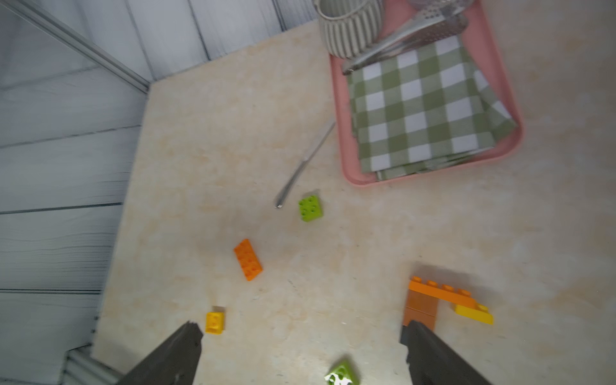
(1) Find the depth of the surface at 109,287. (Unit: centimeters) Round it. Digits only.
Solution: 55
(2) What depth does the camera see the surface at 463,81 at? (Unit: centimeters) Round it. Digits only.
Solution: 28
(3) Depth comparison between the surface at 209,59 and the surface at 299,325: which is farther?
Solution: surface at 209,59
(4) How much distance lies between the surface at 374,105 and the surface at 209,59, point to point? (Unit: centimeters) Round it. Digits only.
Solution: 47
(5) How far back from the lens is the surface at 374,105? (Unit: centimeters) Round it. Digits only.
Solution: 33
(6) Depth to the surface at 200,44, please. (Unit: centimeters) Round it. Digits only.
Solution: 53
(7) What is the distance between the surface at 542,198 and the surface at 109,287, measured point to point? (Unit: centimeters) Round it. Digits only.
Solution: 85
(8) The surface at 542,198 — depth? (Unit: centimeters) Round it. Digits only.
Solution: 24
